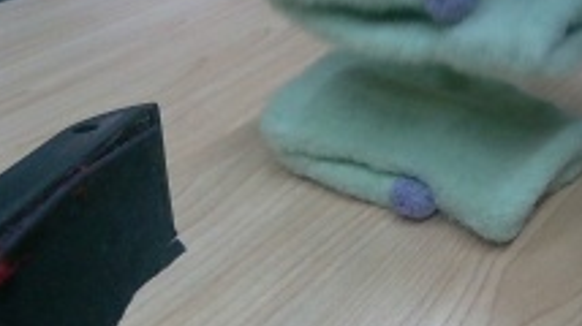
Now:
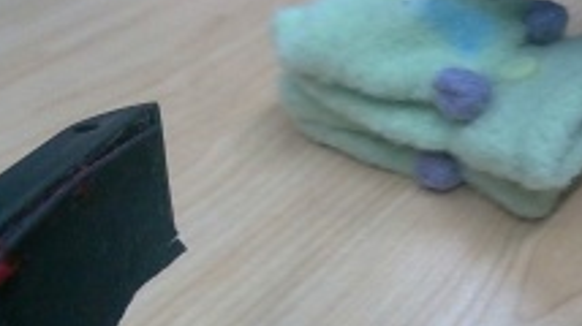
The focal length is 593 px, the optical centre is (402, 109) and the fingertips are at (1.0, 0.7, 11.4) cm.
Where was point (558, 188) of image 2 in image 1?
[525, 214]
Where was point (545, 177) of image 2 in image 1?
[516, 201]
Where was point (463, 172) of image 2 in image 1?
[438, 198]
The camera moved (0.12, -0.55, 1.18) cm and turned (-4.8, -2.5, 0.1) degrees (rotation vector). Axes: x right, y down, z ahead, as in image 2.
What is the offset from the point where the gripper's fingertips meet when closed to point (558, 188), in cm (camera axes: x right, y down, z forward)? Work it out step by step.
Match in image 1: (525, 214)
Lens distortion: small
With the camera's turn undone = (525, 214) rotated by (4.8, 2.5, -0.1) degrees = (551, 164)
Shift in y = 164 - 188 = -24 px
Pixels from centre = 164 - 109 = 55 px
Depth = (focal length * move down - pixels from centre * move ahead) / shift = (593 * (-0.55) - 55 * 1.18) / (-24) = (-326.15 - 64.9) / (-24) = -391.05 / (-24) = 16.3 cm
Right of the camera = (x - centre x) * depth / focal length = (558 - 402) * 16.3 / 593 = 4.3 cm
Down from the camera = (y - centre y) * depth / focal length = (188 - 109) * 16.3 / 593 = 2.2 cm
From the fingertips = (right, down, depth) - fingertips = (4.3, 2.2, 16.3) - (1.0, 0.7, 11.4) = (3.3, 1.5, 4.9) cm
Between the fingers? no
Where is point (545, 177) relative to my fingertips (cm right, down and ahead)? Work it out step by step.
Match in image 1: (516, 201)
Lens distortion: small
With the camera's turn undone = (516, 201) rotated by (4.8, 2.5, -0.1) degrees = (542, 151)
Shift in y = 151 - 177 = -26 px
Pixels from centre = 151 - 109 = 42 px
Depth = (focal length * move down - pixels from centre * move ahead) / shift = (593 * (-0.55) - 42 * 1.18) / (-26) = (-326.15 - 49.56) / (-26) = -375.71 / (-26) = 14.5 cm
Right of the camera = (x - centre x) * depth / focal length = (545 - 402) * 14.5 / 593 = 3.5 cm
Down from the camera = (y - centre y) * depth / focal length = (177 - 109) * 14.5 / 593 = 1.7 cm
From the fingertips = (right, down, depth) - fingertips = (3.5, 1.7, 14.5) - (1.0, 0.7, 11.4) = (2.5, 1.0, 3.1) cm
Between the fingers? no
